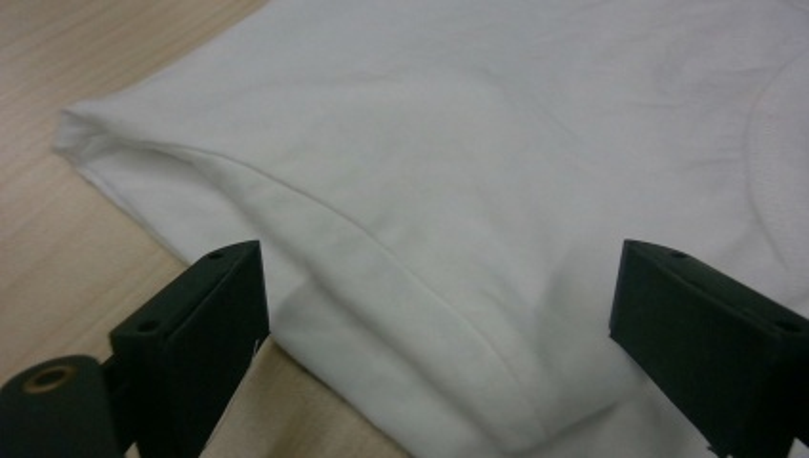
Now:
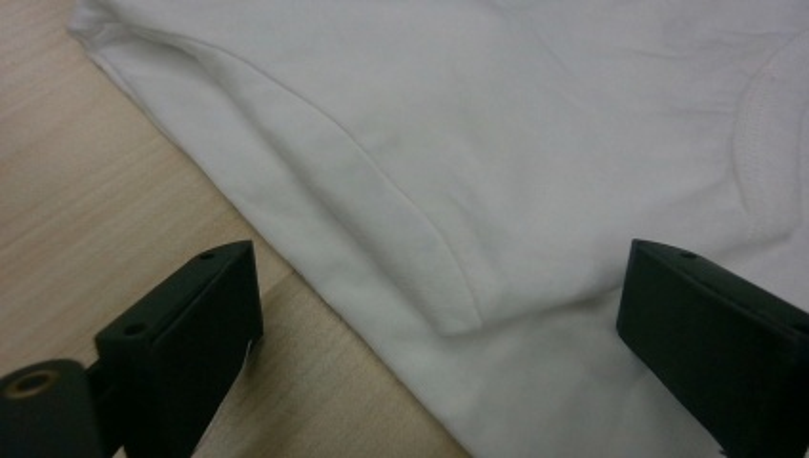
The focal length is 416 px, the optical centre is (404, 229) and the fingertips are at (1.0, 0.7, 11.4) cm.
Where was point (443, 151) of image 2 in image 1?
[466, 239]
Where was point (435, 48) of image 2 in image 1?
[438, 127]
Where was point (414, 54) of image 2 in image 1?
[418, 136]
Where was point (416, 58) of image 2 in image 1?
[421, 140]
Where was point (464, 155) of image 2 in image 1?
[488, 240]
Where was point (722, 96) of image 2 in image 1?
[726, 141]
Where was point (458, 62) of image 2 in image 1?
[464, 139]
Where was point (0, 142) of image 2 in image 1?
out of view
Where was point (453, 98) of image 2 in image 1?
[465, 179]
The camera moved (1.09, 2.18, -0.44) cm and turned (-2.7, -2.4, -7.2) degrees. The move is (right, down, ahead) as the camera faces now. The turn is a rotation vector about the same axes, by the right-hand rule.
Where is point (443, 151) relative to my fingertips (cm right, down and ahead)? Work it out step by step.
In image 1: (466, 239)
Lens distortion: small
Without the rotation = (466, 239) rotated by (2.7, 2.4, 7.2) degrees = (483, 228)
Parallax in y = 228 - 151 = 77 px
Pixels from centre = 228 - 229 = -1 px
Depth = (focal length * move down - pixels from centre * move ahead) / parallax = (416 * 2.18 - (-1) * (-0.44)) / 77 = (906.88 - 0.44) / 77 = 906.44 / 77 = 11.8 cm
Right of the camera = (x - centre x) * depth / focal length = (443 - 404) * 11.8 / 416 = 1.1 cm
Down from the camera = (y - centre y) * depth / focal length = (151 - 229) * 11.8 / 416 = -2.2 cm
Offset = (right, down, depth) - fingertips = (1.1, -2.2, 11.8) - (1.0, 0.7, 11.4) = (0.1, -2.9, 0.4) cm
Between the fingers? no
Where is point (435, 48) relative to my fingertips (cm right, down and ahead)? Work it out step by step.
In image 1: (438, 127)
Lens distortion: small
Without the rotation = (438, 127) rotated by (2.7, 2.4, 7.2) degrees = (470, 112)
Parallax in y = 112 - 48 = 64 px
Pixels from centre = 112 - 229 = -117 px
Depth = (focal length * move down - pixels from centre * move ahead) / parallax = (416 * 2.18 - (-117) * (-0.44)) / 64 = (906.88 - 51.48) / 64 = 855.4 / 64 = 13.4 cm
Right of the camera = (x - centre x) * depth / focal length = (435 - 404) * 13.4 / 416 = 1.0 cm
Down from the camera = (y - centre y) * depth / focal length = (48 - 229) * 13.4 / 416 = -5.8 cm
Offset = (right, down, depth) - fingertips = (1.0, -5.8, 13.4) - (1.0, 0.7, 11.4) = (0.0, -6.5, 2.0) cm
Between the fingers? no
